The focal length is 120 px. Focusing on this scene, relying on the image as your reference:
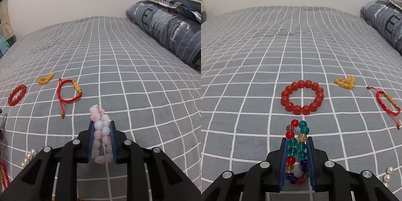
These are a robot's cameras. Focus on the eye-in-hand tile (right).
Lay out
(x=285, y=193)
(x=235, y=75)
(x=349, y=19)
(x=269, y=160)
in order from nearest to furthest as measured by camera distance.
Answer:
(x=269, y=160) → (x=285, y=193) → (x=235, y=75) → (x=349, y=19)

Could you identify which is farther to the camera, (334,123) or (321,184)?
(334,123)

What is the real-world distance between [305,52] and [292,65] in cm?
8.3

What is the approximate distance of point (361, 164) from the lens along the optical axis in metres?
0.134

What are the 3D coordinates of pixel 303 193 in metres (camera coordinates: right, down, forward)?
(0.003, 0.104, 0.110)

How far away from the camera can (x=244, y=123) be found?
0.163m

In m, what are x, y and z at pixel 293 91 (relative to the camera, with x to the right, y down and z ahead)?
(-0.014, -0.016, 0.217)

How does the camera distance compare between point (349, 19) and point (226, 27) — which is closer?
point (226, 27)

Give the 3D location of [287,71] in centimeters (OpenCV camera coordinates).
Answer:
(-3.0, -6.2, 25.9)

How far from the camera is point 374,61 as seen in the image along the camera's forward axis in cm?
36.8

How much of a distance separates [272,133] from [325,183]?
0.113 metres

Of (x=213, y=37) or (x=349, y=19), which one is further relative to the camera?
(x=349, y=19)

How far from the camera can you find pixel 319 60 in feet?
1.012

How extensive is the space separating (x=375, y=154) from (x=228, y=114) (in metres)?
0.234

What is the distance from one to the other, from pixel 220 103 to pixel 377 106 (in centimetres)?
29.2

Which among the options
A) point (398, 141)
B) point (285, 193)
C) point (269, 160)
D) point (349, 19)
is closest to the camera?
point (269, 160)

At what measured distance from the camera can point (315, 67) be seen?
281 millimetres

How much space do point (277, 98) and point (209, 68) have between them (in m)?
0.234

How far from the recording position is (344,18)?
718 millimetres

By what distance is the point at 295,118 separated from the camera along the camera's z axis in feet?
0.582

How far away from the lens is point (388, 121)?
185mm

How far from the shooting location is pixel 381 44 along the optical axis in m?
0.557

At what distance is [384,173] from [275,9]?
3.387 feet
